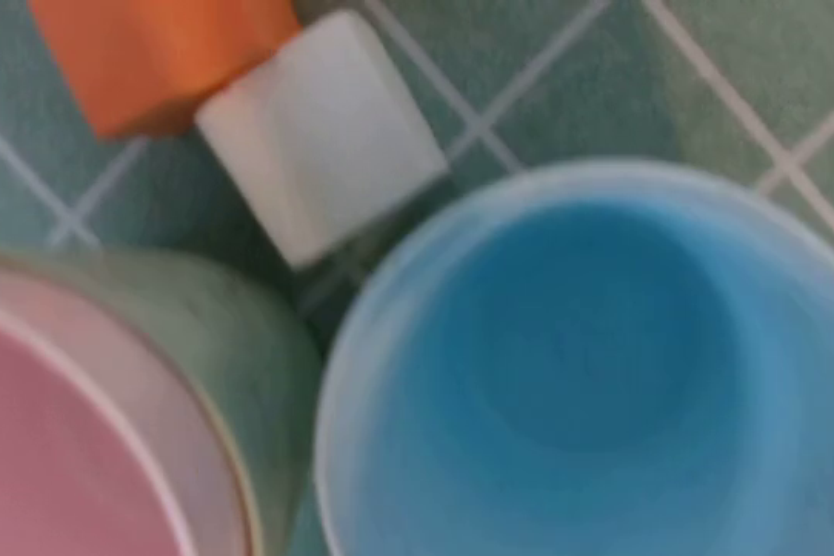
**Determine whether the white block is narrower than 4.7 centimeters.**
Yes

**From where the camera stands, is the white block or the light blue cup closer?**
Looks like the white block.

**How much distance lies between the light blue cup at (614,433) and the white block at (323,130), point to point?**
Around 8.6 centimeters, point to point.

